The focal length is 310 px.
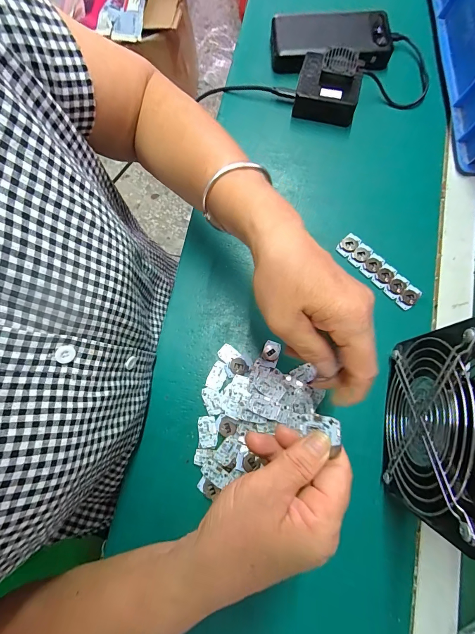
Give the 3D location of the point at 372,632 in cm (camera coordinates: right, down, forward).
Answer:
(12.7, 29.5, 29.4)

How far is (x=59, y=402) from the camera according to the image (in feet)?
0.683

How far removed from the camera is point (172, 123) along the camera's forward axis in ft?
0.848

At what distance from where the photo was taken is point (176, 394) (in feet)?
1.119

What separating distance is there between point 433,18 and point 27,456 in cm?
70.0

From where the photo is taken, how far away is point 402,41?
438 mm

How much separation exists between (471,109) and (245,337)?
1.279 feet

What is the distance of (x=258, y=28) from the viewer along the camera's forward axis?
46.0 centimetres

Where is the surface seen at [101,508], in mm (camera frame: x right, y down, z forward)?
(-140, 197, 323)

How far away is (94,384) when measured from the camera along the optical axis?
0.769 ft

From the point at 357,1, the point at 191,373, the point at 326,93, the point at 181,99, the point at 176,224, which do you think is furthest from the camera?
the point at 176,224

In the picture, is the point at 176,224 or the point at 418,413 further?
the point at 176,224

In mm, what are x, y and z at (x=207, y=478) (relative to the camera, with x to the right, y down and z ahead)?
(-31, 163, 318)

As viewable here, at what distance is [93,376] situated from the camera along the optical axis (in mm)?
234

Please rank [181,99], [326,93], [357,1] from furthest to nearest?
[357,1] > [326,93] > [181,99]

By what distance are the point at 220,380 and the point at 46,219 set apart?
21.9cm

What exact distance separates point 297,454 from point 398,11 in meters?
0.664

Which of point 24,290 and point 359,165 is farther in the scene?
point 359,165

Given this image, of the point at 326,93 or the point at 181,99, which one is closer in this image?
the point at 181,99

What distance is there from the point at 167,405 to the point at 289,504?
18.7 centimetres

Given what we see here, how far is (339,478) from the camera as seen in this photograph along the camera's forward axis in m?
0.195

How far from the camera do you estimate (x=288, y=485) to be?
188 mm

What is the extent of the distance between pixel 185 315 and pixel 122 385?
11.7cm
